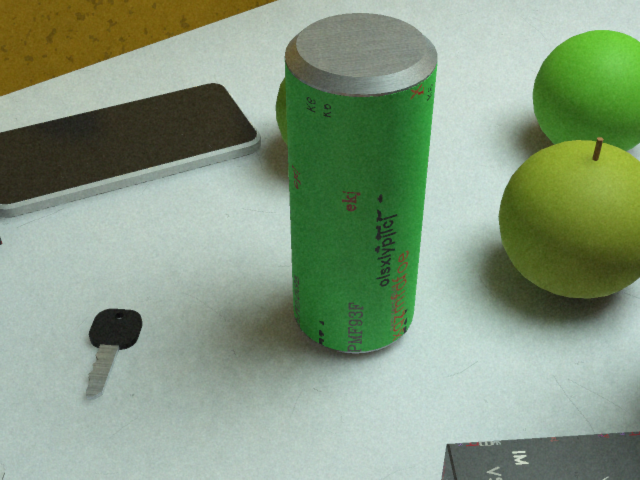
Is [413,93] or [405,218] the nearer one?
[413,93]

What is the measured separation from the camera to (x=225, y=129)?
0.488m

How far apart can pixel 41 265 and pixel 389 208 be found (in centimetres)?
18.6

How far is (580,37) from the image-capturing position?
452 mm

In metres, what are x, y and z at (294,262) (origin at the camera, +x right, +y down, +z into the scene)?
(-0.010, 0.009, 0.360)

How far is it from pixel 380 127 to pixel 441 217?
0.155m

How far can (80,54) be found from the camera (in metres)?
0.757

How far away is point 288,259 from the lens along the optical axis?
16.55 inches

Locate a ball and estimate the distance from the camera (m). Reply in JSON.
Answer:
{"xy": [591, 90], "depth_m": 0.435}

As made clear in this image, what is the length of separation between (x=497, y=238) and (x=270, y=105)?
167 mm

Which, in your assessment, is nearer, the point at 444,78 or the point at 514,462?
the point at 514,462

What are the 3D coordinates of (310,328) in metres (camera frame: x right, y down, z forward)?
(-0.004, 0.037, 0.372)

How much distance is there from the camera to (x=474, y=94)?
0.530 meters

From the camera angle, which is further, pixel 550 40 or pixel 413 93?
pixel 550 40

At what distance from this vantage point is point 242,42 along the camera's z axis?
579 mm

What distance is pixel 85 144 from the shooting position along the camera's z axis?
0.478 m

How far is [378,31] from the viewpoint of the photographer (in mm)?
311

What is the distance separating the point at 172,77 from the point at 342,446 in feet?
0.955
